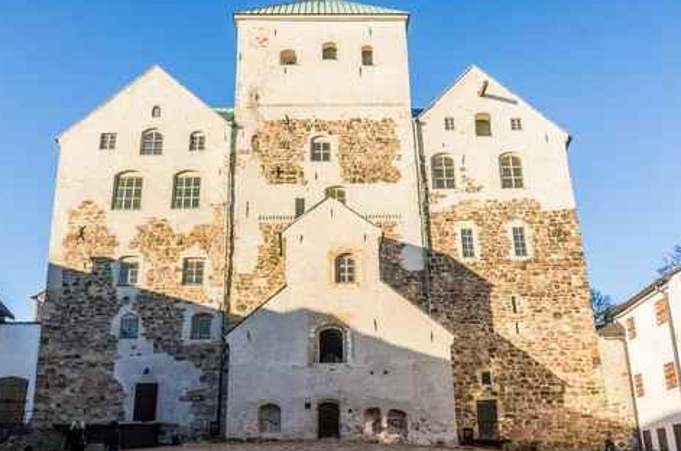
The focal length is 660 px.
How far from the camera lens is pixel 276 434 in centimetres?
2271

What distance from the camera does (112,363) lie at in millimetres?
26168

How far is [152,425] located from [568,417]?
16.1 metres

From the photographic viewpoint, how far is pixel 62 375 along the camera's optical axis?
2602 centimetres

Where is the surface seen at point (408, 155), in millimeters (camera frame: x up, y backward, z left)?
(3139, -29618, -3035)

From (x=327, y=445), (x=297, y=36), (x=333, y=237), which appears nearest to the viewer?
(x=327, y=445)

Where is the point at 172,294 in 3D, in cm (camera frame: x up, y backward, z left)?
(-281, -2710, 688)

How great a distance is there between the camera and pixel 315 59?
31484 mm

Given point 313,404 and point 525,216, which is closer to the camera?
point 313,404

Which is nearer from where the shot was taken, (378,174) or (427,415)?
(427,415)

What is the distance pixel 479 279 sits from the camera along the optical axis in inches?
1095

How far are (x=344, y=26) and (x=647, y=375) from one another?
67.0 ft

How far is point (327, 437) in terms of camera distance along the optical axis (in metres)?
23.0

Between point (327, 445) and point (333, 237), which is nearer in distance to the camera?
point (327, 445)

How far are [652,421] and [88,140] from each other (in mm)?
26145

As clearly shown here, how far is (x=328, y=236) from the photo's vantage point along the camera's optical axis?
25.3 m

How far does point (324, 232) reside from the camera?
25.4 metres

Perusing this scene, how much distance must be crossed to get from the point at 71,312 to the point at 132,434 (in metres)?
5.70

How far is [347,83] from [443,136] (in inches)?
203

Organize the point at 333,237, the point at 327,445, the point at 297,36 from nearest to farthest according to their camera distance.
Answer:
the point at 327,445, the point at 333,237, the point at 297,36

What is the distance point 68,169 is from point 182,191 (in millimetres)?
5206

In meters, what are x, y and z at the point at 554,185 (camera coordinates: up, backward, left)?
(1.77, -29.56, -9.51)

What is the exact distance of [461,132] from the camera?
30222 mm
